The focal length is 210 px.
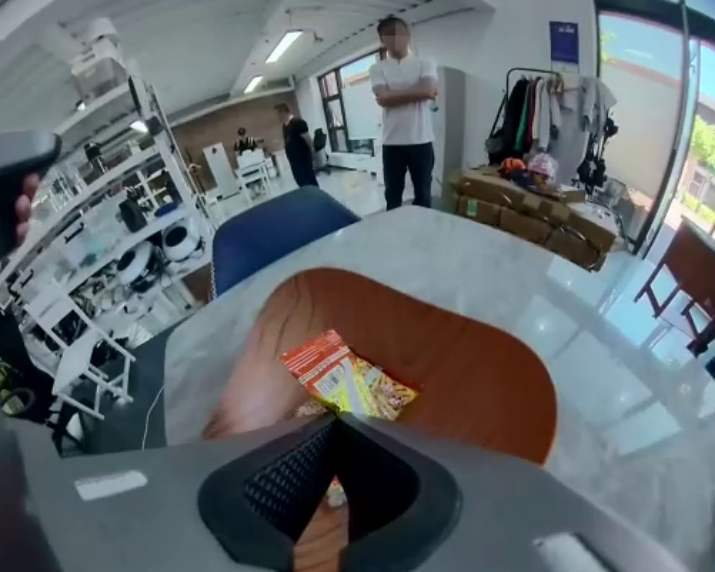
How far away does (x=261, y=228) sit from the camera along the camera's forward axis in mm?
430

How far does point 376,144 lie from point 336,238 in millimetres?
3708

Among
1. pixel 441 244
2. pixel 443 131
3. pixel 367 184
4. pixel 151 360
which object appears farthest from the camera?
pixel 367 184

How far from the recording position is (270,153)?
5.121 meters

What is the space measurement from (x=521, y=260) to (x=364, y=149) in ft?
16.669

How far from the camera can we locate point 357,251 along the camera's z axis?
396 mm

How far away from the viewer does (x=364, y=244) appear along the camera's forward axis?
0.411 metres

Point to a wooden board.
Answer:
(488, 364)

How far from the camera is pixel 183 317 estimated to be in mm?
1486

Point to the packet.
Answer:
[346,378]

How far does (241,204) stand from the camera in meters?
3.924

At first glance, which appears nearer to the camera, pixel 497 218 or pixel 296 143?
pixel 497 218

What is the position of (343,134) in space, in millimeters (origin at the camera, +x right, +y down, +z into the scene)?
(-290, -3618, 4672)

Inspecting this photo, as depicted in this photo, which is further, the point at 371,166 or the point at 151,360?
the point at 371,166

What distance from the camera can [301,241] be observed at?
456mm

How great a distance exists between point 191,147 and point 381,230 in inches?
243.84

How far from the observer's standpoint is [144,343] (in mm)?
1240

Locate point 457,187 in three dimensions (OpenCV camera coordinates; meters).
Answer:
(0.799, -0.795, 1.609)

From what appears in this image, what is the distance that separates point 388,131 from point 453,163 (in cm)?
189.3
